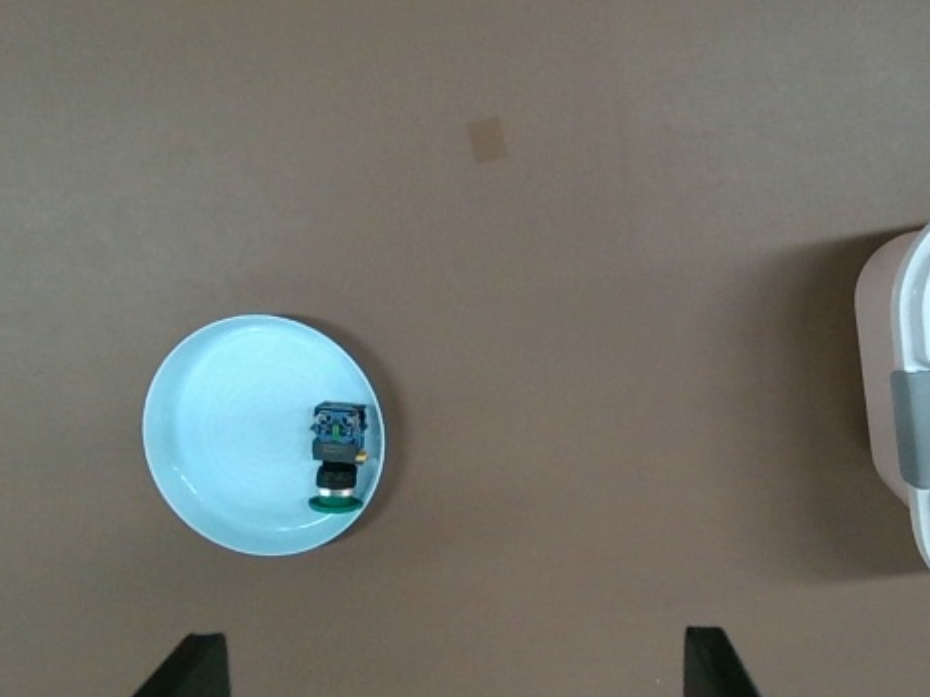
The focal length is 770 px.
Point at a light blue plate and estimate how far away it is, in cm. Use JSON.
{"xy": [232, 399], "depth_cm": 58.9}
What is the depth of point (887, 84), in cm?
53.4
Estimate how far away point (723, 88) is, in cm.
54.1
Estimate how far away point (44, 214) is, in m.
0.58
